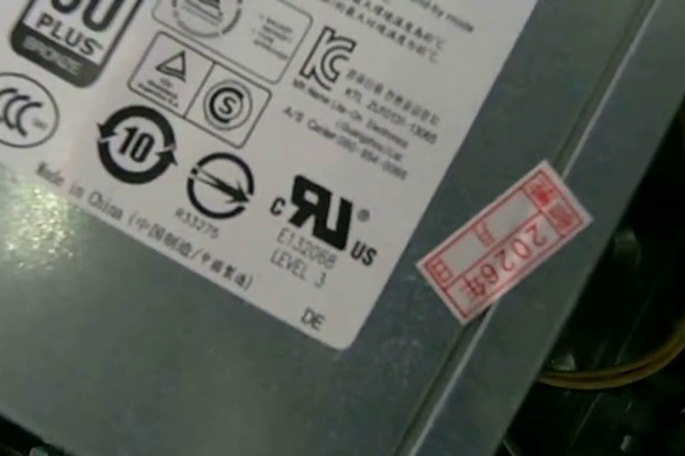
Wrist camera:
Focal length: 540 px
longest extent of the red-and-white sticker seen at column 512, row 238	1.5 cm.
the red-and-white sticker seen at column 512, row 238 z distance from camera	4.8 cm.
